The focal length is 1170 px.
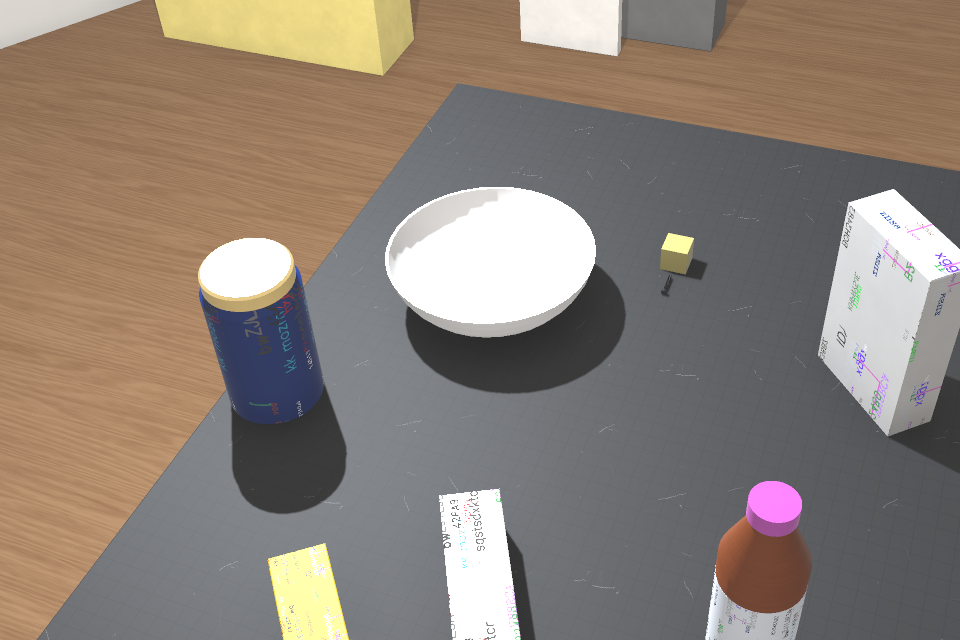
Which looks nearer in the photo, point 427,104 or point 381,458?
point 381,458

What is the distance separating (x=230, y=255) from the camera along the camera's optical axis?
909mm

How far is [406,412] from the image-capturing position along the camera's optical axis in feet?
3.190

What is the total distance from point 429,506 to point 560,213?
32.0cm

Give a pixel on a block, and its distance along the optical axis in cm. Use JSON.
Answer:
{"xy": [676, 253], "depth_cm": 106.4}

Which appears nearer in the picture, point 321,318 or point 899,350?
point 899,350

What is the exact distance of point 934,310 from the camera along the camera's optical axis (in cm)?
83.5

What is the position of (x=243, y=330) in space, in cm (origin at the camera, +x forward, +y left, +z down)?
(89.0, 18.0, 0.8)

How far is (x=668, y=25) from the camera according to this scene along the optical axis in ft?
10.246

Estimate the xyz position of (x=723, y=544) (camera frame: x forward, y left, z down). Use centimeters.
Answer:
(70.4, -14.7, 13.5)

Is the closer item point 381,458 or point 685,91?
point 381,458

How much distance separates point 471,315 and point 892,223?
1.211 feet

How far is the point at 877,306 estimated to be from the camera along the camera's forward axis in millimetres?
883

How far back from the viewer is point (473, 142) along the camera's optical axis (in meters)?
1.248

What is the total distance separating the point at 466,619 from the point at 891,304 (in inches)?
15.25

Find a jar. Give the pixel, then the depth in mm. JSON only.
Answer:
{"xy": [261, 330], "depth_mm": 892}

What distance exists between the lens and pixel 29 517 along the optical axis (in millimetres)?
2116

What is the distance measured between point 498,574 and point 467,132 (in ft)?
1.955

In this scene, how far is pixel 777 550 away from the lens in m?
0.672
